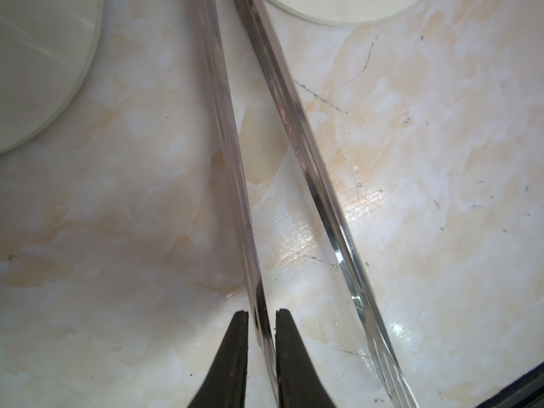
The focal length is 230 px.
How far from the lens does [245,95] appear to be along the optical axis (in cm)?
10.1

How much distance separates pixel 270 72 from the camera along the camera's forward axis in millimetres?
101

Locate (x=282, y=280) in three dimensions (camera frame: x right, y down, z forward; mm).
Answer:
(5, 38, 123)

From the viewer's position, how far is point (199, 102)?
0.319ft

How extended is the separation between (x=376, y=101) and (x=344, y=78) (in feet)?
0.07

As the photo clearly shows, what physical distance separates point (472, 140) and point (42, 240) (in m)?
0.22

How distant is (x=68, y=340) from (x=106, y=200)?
6.8cm

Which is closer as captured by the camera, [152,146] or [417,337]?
[152,146]

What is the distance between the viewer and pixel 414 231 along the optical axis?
134 mm

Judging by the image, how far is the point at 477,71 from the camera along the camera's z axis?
122 mm

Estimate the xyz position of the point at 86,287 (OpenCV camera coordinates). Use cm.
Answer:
(-8.7, 3.7, 10.3)

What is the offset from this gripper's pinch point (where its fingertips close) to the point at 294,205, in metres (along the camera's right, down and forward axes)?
(0.017, -0.047, 0.019)

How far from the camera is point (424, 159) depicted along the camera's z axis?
0.414ft

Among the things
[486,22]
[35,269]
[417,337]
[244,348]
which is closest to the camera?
[244,348]

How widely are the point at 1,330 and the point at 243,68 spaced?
0.513 ft

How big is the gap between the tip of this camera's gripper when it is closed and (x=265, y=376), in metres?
0.06

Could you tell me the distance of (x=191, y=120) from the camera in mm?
98

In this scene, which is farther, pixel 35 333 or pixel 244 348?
pixel 35 333

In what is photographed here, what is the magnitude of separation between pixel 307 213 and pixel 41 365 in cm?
14.6

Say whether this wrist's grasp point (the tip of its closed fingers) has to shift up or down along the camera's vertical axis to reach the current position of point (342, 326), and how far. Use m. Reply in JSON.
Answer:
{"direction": "down", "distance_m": 0.019}

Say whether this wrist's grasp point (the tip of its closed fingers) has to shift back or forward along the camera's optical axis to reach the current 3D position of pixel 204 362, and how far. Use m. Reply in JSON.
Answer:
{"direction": "forward", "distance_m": 0.026}

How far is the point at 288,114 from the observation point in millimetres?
107

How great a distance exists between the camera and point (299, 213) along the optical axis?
0.12m

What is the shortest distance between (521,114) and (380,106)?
8.7 centimetres

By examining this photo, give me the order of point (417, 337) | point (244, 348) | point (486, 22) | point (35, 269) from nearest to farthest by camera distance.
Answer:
point (244, 348), point (35, 269), point (486, 22), point (417, 337)

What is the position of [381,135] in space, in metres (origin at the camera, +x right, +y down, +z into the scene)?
(0.056, -0.033, 0.118)
